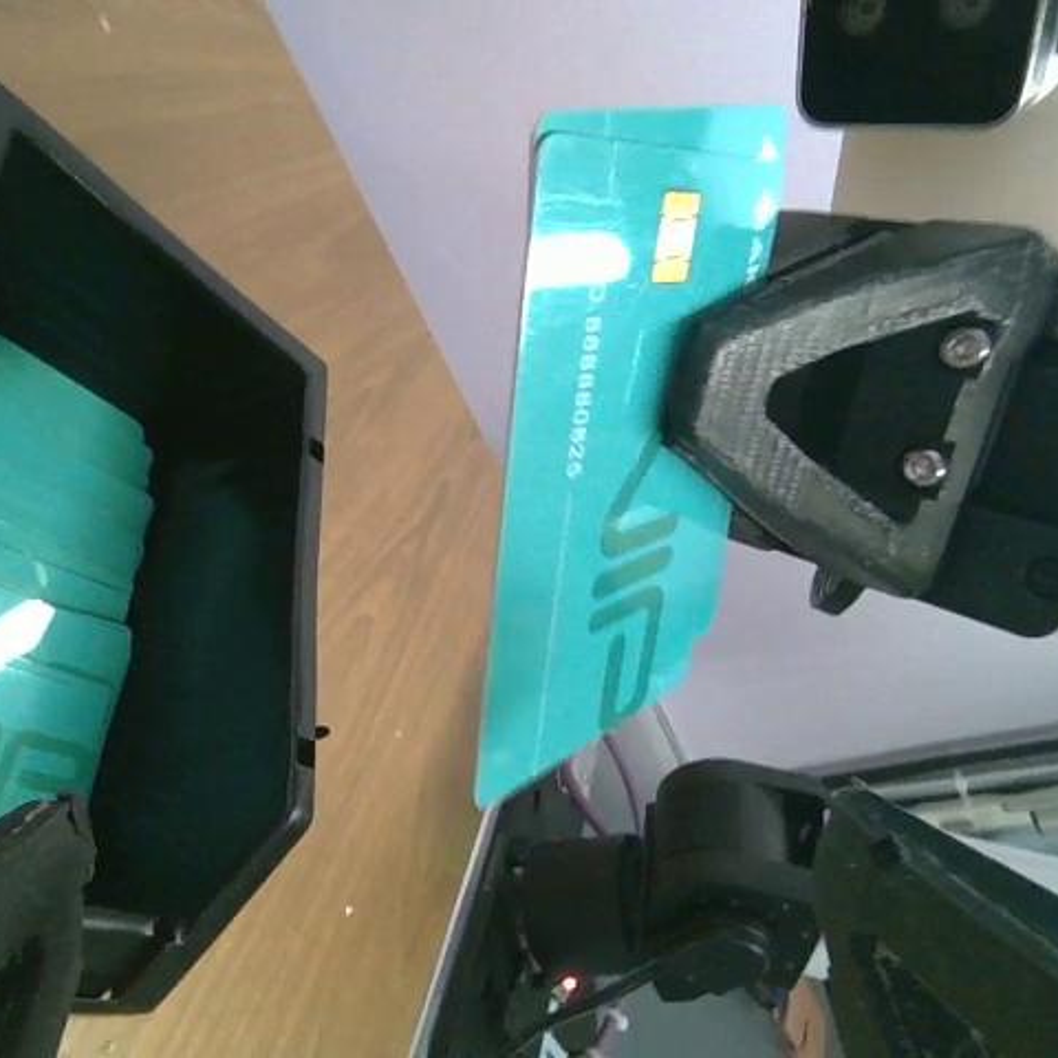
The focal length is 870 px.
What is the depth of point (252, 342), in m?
0.25
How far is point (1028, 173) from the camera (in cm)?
16.2
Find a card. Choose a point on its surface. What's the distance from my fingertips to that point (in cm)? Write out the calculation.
Where the fingertips would meet: pixel (448, 848), depth ~ 9.5 cm
Card: pixel (622, 441), depth ~ 11.2 cm
Ahead = object depth - fingertip depth = 11.2 - 9.5 = 1.7 cm
Right of the fingertips ~ 2.3 cm
Down from the fingertips ~ -4.7 cm
Distance = sqrt(ahead**2 + right**2 + down**2) = sqrt(1.7**2 + 2.3**2 + (-4.7)**2) = 5.5 cm
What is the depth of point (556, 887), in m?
0.40
